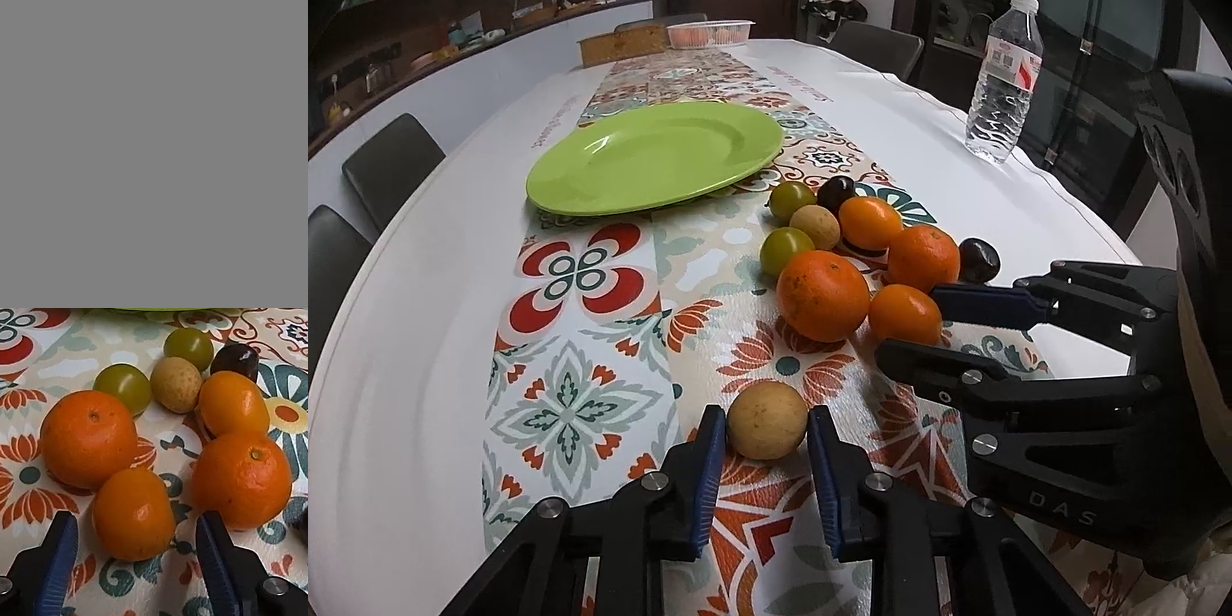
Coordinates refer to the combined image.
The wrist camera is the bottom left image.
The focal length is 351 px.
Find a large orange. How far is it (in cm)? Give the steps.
Location: (89, 441)
Edge pixels: (44, 467), (129, 411)
Size in pixels = √((129 - 44)² + (467 - 411)²) = 102 px
Actual size ≈ 4.0 cm
Depth = focal length × actual size / size in pixels = 351 × 4.0 / 102 = 13.8 cm
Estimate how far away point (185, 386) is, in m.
0.16
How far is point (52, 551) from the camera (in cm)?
8.7
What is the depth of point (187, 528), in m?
0.14
